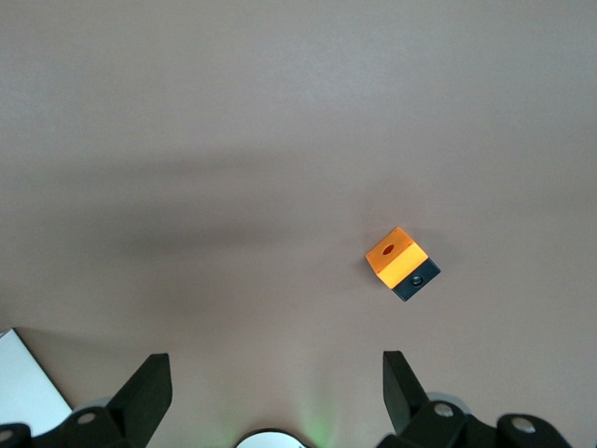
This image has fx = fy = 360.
Estimate how far from the lens the table @ <270, 392> is. Measure in meters.
0.658
Estimate how far from the lens the spot at <349, 190> is. Measure in meters.
0.551
Estimate how far from the lens the spot at <396, 155> is. Measure in meters.
0.538
Estimate how far from the lens the spot at <30, 376> is. Measure in meters.
0.580
Estimate how far from the lens the spot at <215, 313> is. Measure in meters.
0.601
Estimate how far from the lens the spot at <331, 291> is. Measure in meters.
0.602
Now find how far the table @ <270, 392> is from the spot at <215, 313>. Measure in meters.
0.191
What distance separates the spot at <507, 205> from the camera, in meters?
0.573
